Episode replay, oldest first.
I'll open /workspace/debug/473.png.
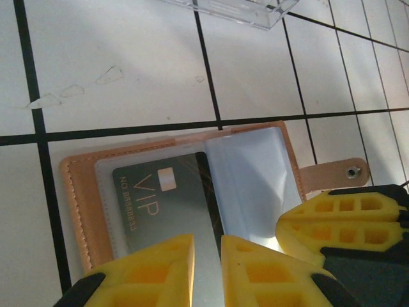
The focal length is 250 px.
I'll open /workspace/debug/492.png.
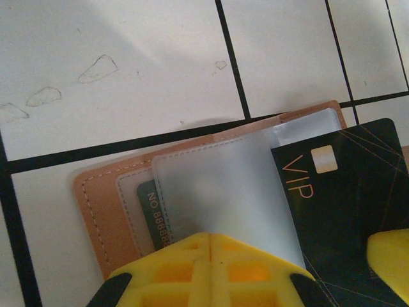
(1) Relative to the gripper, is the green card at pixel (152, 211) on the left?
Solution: yes
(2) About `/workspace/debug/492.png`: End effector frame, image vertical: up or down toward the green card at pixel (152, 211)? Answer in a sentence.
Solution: It's up.
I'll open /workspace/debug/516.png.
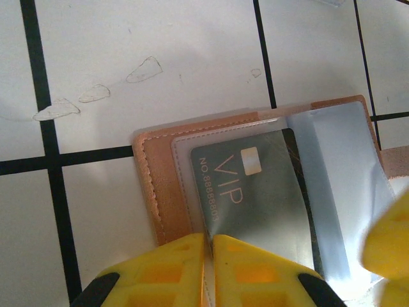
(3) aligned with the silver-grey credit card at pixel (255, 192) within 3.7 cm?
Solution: yes
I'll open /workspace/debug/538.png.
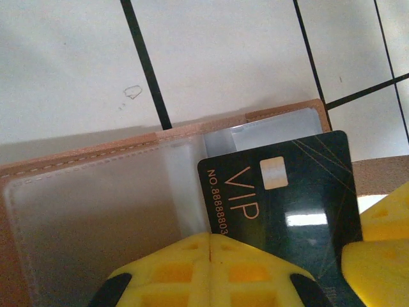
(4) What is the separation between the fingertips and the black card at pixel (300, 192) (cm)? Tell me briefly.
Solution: approx 3.9 cm
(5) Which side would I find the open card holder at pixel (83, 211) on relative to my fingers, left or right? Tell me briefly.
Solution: Left, as far as I can tell.
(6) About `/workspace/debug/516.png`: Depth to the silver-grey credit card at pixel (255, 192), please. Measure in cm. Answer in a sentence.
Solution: It's roughly 10.6 cm from the lens.
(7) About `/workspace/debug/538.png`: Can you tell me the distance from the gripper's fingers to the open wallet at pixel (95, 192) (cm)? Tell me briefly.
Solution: Roughly 4.4 cm.
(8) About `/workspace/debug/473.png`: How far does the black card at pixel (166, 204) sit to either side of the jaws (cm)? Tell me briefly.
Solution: 2.0 cm to the left, more or less.
